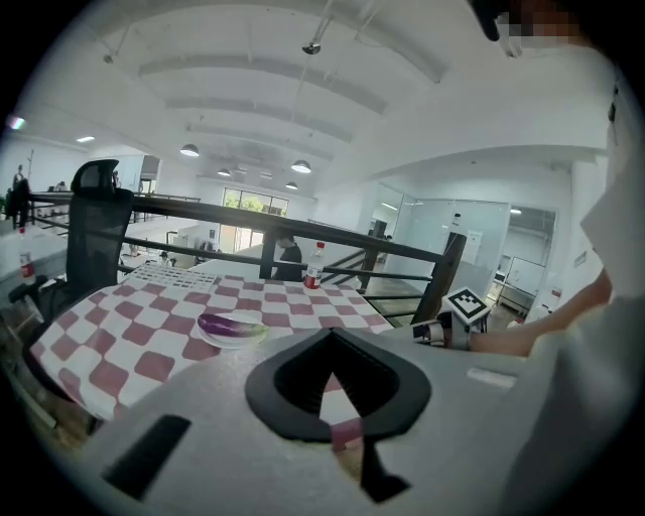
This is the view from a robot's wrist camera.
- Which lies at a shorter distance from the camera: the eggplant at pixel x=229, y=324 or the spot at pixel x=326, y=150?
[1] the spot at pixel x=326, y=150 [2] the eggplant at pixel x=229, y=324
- [2] the eggplant at pixel x=229, y=324
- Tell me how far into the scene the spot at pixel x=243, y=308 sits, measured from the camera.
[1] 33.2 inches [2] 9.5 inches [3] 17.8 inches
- [3] 17.8 inches
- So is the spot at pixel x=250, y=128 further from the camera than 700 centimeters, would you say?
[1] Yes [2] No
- [2] No
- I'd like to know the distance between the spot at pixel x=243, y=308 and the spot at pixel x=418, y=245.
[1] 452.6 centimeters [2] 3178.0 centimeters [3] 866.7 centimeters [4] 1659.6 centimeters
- [1] 452.6 centimeters
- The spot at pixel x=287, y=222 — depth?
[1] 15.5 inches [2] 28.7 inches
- [2] 28.7 inches
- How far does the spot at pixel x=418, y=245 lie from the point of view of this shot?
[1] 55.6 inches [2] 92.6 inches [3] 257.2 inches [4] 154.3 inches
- [4] 154.3 inches
